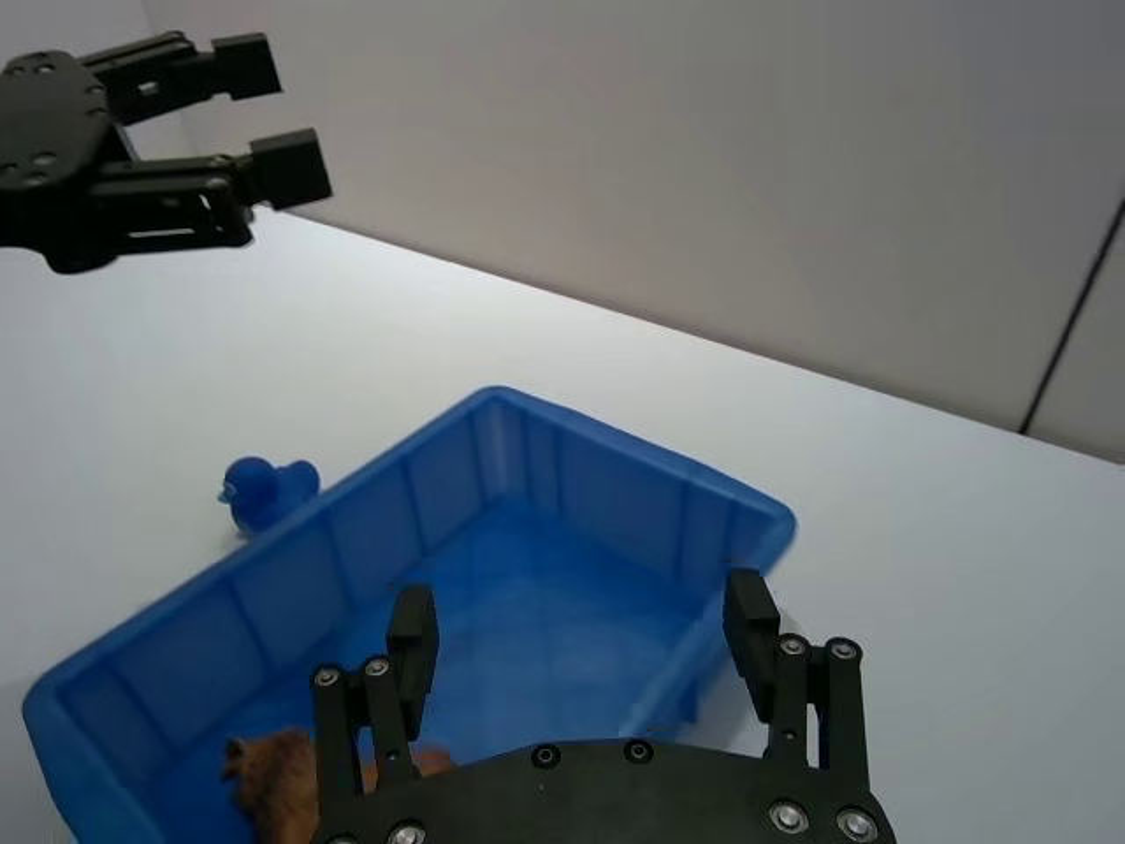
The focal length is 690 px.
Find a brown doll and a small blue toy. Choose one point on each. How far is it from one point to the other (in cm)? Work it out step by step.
Brown doll: pixel (269, 785), depth ≈ 23.8 cm
Small blue toy: pixel (266, 487), depth ≈ 37.3 cm
Gap across the image ≈ 10.7 cm
Depth gap = 37.3 - 23.8 = 13.5 cm
Distance = √(gap across the image² + depth gap²) = √(10.7² + 13.5²) = 17.2 cm
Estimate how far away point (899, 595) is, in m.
0.34
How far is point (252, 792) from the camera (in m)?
0.24
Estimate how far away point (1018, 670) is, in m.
0.31
